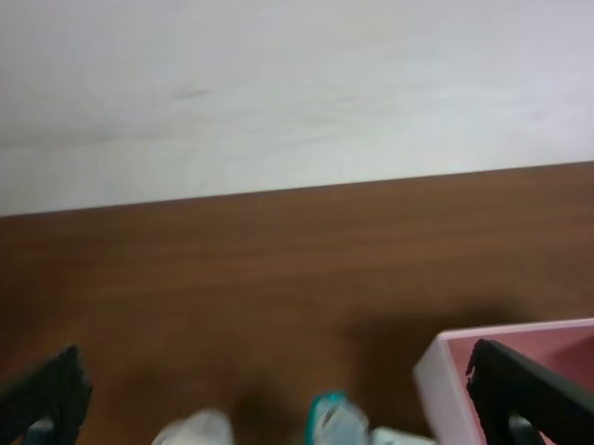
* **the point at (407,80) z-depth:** 48.5cm
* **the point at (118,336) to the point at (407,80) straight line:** 45.2cm
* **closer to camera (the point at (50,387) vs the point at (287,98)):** the point at (50,387)
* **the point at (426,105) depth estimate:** 51.5cm
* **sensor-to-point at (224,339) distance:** 44.7cm
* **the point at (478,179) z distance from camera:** 60.8cm
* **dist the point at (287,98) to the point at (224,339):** 29.0cm
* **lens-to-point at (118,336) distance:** 44.7cm
